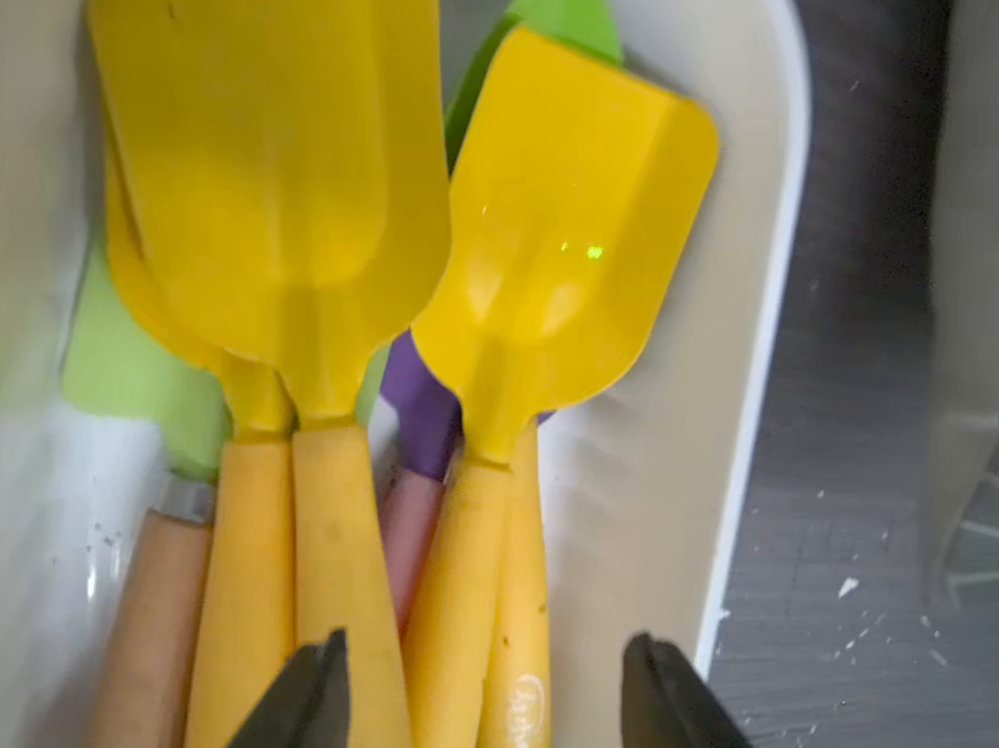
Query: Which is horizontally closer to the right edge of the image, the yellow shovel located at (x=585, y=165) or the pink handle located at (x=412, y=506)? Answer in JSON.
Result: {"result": "the yellow shovel"}
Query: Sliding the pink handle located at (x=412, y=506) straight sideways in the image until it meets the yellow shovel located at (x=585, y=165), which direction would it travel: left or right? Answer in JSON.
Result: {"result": "right"}
